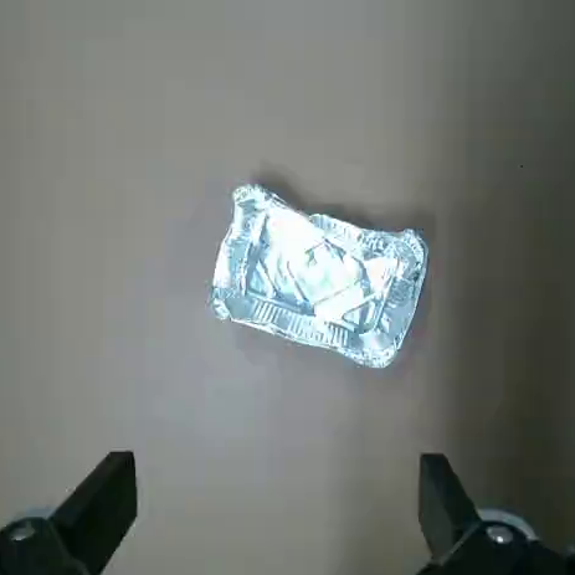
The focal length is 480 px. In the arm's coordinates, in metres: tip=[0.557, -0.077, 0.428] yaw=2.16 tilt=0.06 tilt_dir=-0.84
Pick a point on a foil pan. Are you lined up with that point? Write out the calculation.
Foil pan: pixel (319, 276)
Going straight down, the gripper lands at: (325, 300)
Offset right in the image ≈ -0.006 m
Offset up in the image ≈ 0.028 m
Image right, in the arm's axes = (cos(yaw), sin(yaw)) = (cos(2.16), sin(2.16)) = (-0.556, 0.831)
Image up, in the arm's axes = (-sin(yaw), cos(yaw)) = (-0.831, -0.556)
Move = offset right · image right + offset up · image up = -0.006 · (-0.556, 0.831) + 0.028 · (-0.831, -0.556) = (-0.020, -0.021) m
Target = tip + move = (0.557, -0.077) + (-0.020, -0.021) = (0.537, -0.098) m
Length of the move = √((-0.020)² + (-0.021)²) = 0.029 m
Lined up (within 0.02 m)? 0.029 ≥ 0.02, so no
